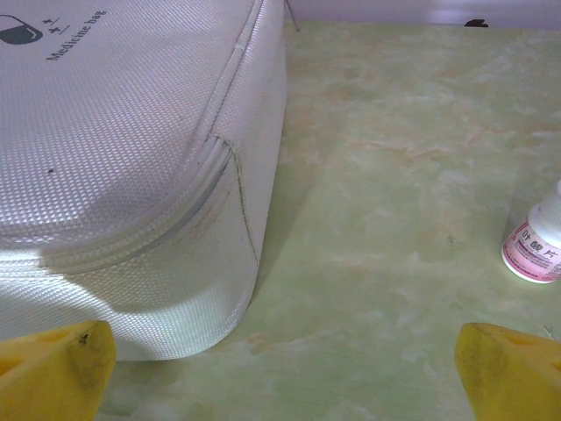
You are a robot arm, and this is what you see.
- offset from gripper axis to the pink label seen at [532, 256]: right 11.9 centimetres / down 2.7 centimetres
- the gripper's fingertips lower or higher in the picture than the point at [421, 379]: higher
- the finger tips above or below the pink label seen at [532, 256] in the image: below
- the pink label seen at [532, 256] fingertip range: 13.8 centimetres
